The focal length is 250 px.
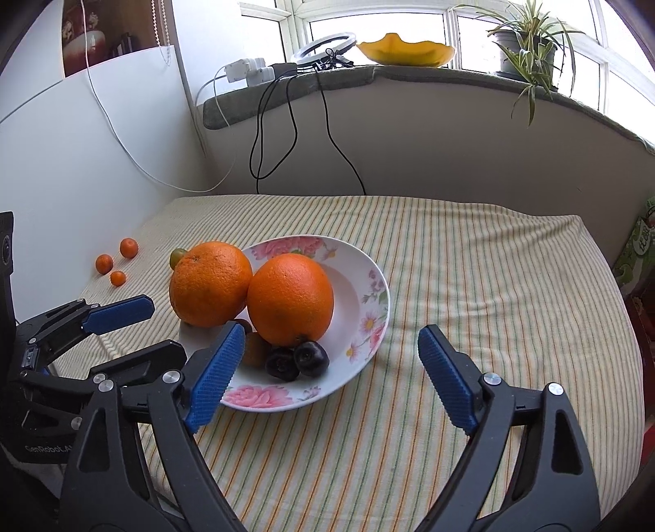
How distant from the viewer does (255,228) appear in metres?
0.34

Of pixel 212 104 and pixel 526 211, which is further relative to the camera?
pixel 212 104

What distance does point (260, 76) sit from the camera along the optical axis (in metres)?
0.44

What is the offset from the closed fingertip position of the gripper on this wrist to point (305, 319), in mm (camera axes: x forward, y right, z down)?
(27, -16, 2)

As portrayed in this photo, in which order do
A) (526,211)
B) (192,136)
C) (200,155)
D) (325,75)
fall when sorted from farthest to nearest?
(200,155)
(192,136)
(526,211)
(325,75)

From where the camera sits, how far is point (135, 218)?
0.42 metres

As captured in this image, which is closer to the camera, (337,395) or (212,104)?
(337,395)

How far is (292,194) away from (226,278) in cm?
41.4

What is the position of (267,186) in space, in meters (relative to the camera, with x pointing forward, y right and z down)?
(0.552, -0.142, -0.165)

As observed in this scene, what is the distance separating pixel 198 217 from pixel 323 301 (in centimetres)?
35.1

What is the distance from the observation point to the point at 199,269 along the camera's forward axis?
167mm

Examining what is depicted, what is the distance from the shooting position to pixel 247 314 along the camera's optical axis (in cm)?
21.8

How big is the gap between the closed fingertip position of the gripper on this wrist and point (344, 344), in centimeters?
5.3

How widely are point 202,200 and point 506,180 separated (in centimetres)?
60.8

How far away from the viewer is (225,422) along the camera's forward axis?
14.8cm

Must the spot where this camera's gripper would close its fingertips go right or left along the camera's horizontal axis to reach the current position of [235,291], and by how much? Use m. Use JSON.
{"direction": "left", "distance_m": 0.070}

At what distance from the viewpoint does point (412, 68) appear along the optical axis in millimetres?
327

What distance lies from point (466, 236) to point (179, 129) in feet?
2.12

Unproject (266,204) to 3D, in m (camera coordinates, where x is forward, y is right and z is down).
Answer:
(0.388, -0.101, -0.086)

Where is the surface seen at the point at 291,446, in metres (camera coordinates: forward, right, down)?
(0.134, -0.026, 0.127)

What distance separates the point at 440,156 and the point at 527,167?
0.18 m

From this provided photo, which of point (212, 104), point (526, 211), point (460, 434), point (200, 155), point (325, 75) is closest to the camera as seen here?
point (460, 434)

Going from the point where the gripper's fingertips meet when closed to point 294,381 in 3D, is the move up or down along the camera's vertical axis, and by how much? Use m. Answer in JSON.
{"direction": "down", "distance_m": 0.047}

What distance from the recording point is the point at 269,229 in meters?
0.34

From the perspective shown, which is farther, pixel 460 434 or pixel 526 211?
pixel 526 211

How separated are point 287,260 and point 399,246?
0.471 feet

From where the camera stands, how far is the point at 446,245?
0.865 ft
